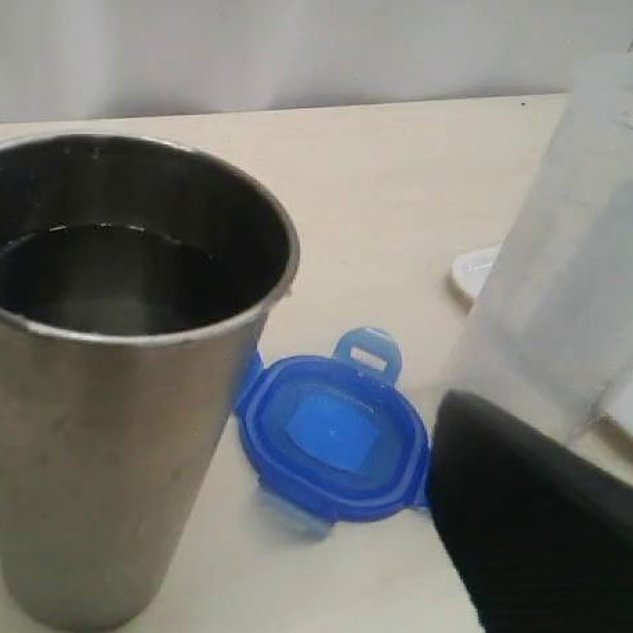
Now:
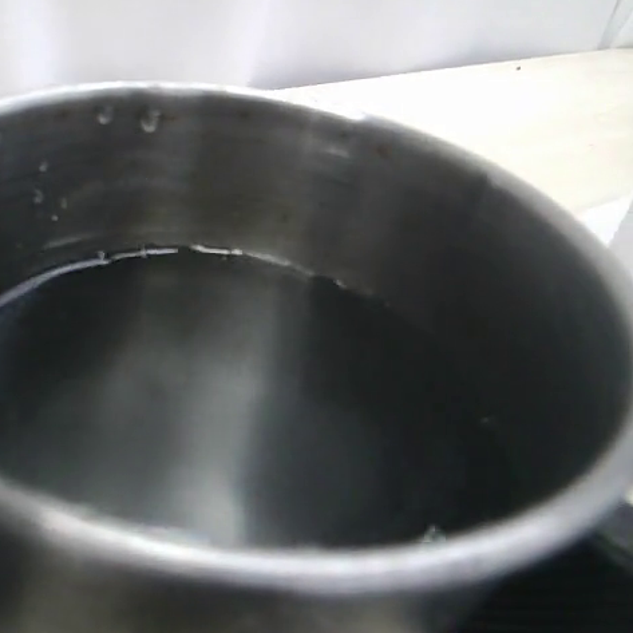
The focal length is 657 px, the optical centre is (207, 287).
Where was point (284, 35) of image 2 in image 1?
[305, 63]
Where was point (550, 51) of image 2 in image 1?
[560, 90]
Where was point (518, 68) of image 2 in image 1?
[522, 104]
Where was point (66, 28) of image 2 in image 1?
[116, 49]
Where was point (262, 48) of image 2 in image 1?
[285, 74]
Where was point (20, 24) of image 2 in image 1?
[78, 45]
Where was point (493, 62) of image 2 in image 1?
[502, 96]
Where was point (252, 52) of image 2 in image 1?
[275, 77]
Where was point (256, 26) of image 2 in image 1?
[280, 54]
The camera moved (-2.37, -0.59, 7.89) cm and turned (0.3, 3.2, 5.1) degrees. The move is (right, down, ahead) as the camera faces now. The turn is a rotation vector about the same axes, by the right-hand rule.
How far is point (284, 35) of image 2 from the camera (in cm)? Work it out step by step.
Match in image 1: (305, 63)
Lens distortion: small
With the camera's turn undone = (305, 63) rotated by (-0.3, -3.2, -5.1) degrees = (248, 62)
Disparity in x = 248 - 284 = -36 px
Pixels from centre = 248 - 207 = 41 px
Depth = (focal length * move right - pixels from centre * move ahead) / disparity = (657 * (-2.37) - 41 * 7.89) / (-36) = (-1557.09 - 323.49) / (-36) = -1880.58 / (-36) = 52.2 cm
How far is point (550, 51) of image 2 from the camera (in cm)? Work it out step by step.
Match in image 1: (560, 90)
Lens distortion: small
With the camera's turn undone = (560, 90) rotated by (-0.3, -3.2, -5.1) degrees = (496, 71)
Disparity in x = 496 - 550 = -54 px
Pixels from centre = 496 - 207 = 289 px
Depth = (focal length * move right - pixels from centre * move ahead) / disparity = (657 * (-2.37) - 289 * 7.89) / (-54) = (-1557.09 - 2280.21) / (-54) = -3837.3 / (-54) = 71.1 cm
